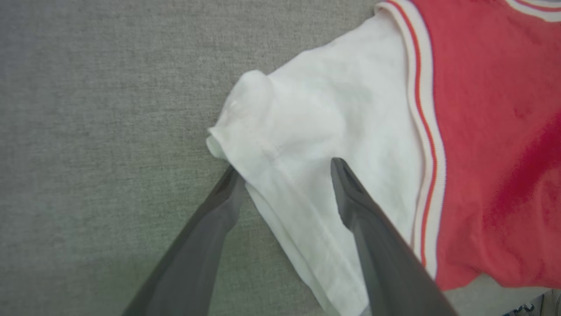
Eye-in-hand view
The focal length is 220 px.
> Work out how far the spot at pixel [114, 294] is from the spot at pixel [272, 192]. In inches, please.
Looks like 3.3 in.
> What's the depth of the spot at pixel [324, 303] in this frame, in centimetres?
About 11.2 cm from the camera.
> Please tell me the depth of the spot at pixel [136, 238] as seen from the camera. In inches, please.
3.6 in or so.
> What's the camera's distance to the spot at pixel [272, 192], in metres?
The spot at pixel [272, 192] sits about 0.105 m away.
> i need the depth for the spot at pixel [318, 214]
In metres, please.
Estimated at 0.110 m.
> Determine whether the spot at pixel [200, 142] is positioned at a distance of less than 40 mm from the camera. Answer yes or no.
no
